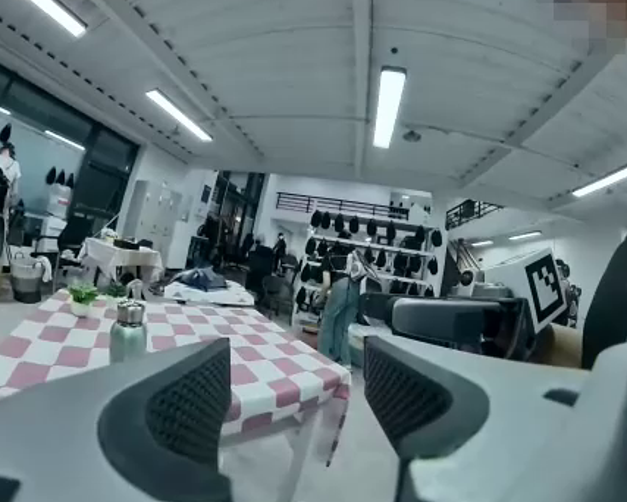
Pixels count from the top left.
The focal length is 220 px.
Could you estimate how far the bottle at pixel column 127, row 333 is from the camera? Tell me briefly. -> Close to 1.1 ft.
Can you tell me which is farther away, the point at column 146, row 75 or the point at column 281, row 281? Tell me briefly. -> The point at column 281, row 281.
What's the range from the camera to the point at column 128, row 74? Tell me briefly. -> Around 5.7 ft.
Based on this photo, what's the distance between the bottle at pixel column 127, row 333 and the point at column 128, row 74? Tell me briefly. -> Just about 11.2 ft.
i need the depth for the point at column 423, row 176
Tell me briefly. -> Estimated at 12.2 ft.
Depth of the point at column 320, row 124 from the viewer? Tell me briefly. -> Around 9.0 ft.
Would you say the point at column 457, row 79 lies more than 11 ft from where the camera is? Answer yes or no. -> no
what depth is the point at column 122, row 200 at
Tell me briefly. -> About 10.7 ft.
